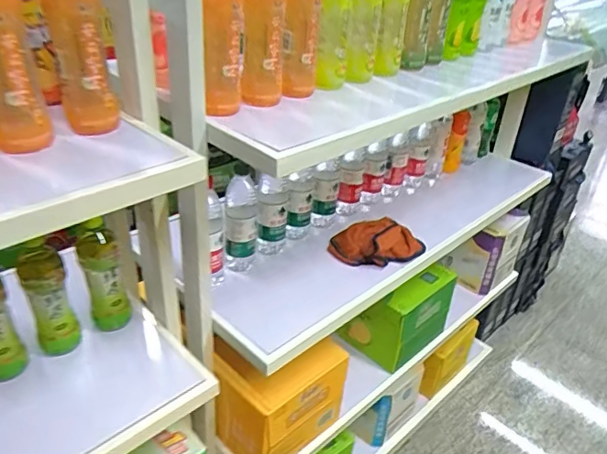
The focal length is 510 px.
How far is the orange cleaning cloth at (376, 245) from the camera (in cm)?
114.6
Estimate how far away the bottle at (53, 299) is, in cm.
82.1
